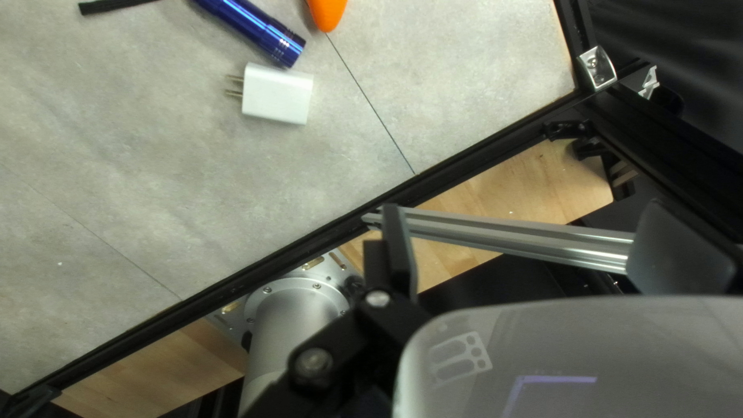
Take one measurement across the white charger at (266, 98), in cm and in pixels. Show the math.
True size ~ 3.9 cm
Opposite edges: (263, 117), (272, 68)
Size in pixels = sqrt((272 - 263)**2 + (117 - 68)**2) = 50 px
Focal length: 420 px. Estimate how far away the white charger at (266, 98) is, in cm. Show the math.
Distance = focal length * true size / size in pixels = 420 * 3.9 / 50 = 32.8 cm
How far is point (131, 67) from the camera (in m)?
0.329
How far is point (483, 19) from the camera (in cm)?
32.8
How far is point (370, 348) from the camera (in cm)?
10.2
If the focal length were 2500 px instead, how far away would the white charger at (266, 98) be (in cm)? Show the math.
Distance = focal length * true size / size in pixels = 2500 * 3.9 / 50 = 195.0 cm
